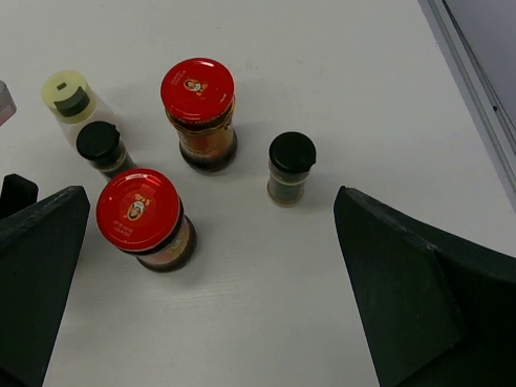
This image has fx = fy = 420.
### Under 30 in from my fingertips to the yellow-green-capped jar at [70, 95]? Write 1 for yes and 0 for no.
1

